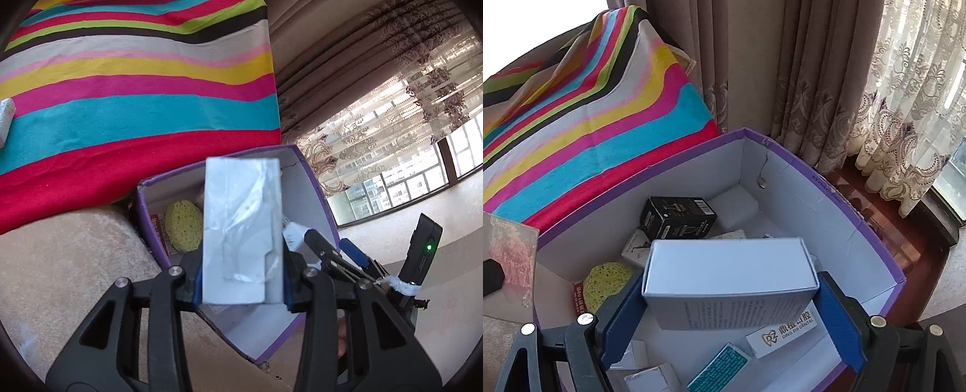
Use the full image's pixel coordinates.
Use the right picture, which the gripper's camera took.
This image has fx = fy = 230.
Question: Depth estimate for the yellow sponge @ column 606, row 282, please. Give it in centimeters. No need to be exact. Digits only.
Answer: 23

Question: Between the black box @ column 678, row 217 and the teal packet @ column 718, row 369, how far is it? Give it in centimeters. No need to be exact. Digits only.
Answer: 17

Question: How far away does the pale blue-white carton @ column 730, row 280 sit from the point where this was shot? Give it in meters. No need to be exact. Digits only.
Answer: 0.09

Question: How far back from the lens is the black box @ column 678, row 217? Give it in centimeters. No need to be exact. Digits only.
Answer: 24

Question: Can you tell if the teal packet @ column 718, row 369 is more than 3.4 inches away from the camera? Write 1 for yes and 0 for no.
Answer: 1

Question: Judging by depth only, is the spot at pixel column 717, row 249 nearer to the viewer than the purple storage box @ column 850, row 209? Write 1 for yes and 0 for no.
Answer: 1

